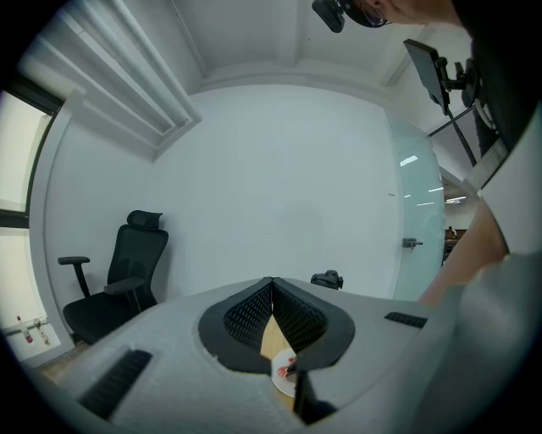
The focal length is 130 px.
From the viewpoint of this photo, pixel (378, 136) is 94.6 centimetres away.
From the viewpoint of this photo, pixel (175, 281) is 93.9 centimetres away.
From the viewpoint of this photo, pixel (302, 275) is 89.3 centimetres away.
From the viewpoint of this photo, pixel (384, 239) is 87.7 centimetres away.
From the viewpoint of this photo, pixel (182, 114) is 92.9 centimetres away.
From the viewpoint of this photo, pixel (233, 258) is 92.8 centimetres away.
